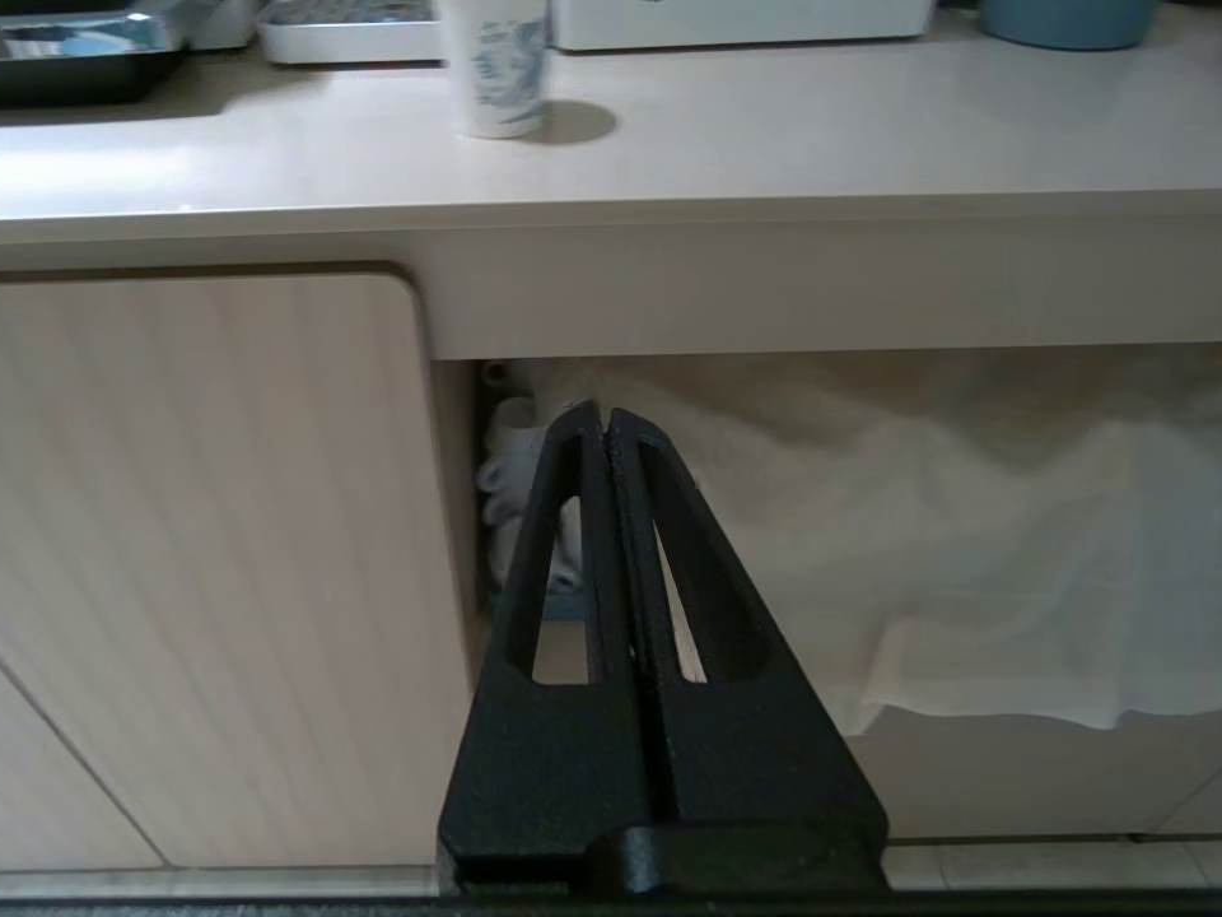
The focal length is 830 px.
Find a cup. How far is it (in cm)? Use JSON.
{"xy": [489, 52], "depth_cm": 46.2}
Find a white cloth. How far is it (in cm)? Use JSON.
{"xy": [1010, 513], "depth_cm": 73.5}
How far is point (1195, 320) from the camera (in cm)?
49.8
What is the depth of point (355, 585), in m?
0.640
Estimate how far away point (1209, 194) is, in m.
0.439
